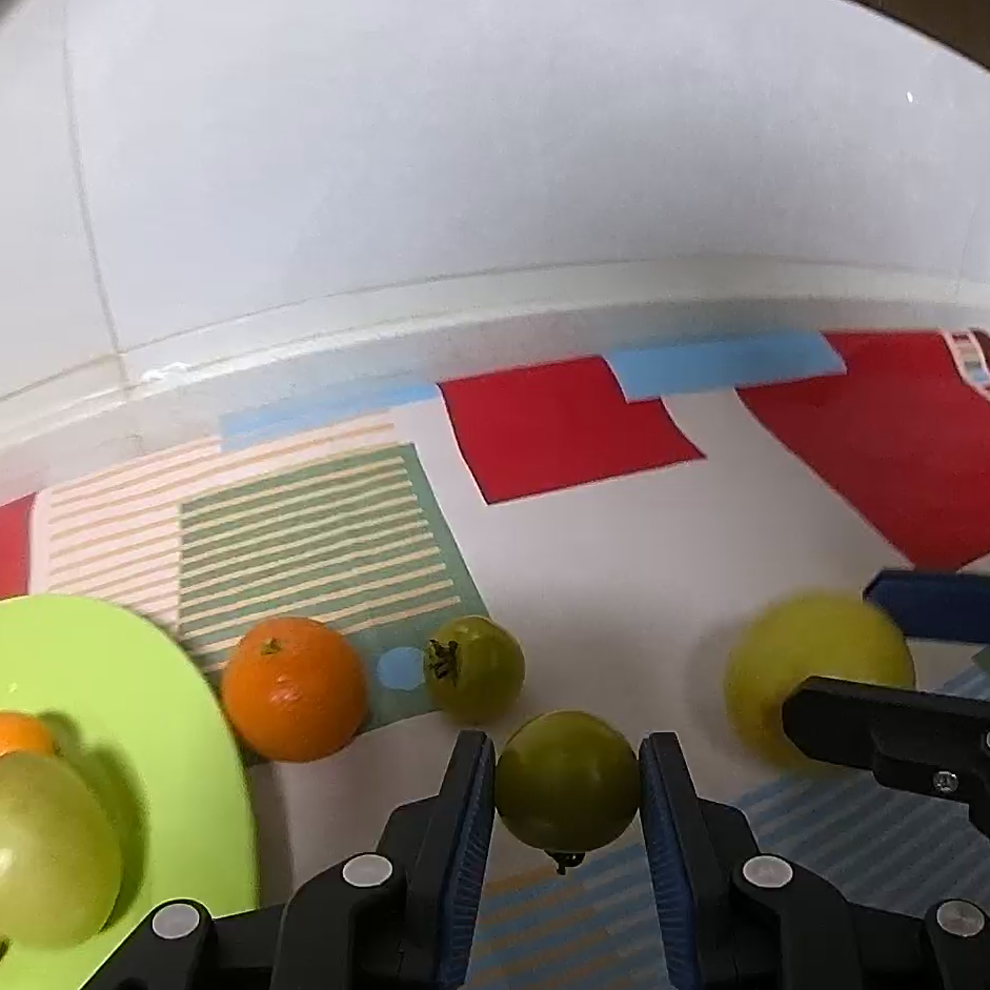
> Ignoring how they appear in the image, which is smaller: the orange at pixel (x=296, y=690) or the green fruit at pixel (x=570, y=790)?
green fruit
> Which is it in the photo: is the orange at pixel (x=296, y=690) to the left or to the right of the green fruit at pixel (x=570, y=790)?
left
> On the image's horizontal axis, does the green fruit at pixel (x=570, y=790) fall left or right of the green plate at pixel (x=190, y=809)?
right
